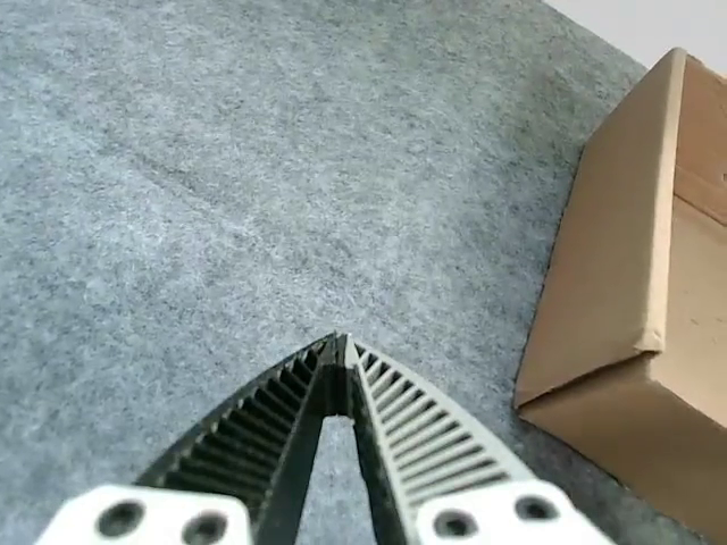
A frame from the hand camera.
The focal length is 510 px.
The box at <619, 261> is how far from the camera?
16.9 cm
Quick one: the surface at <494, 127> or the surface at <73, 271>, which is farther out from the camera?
the surface at <494, 127>
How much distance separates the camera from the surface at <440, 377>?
18.2 cm
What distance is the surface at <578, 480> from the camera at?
18.1 cm
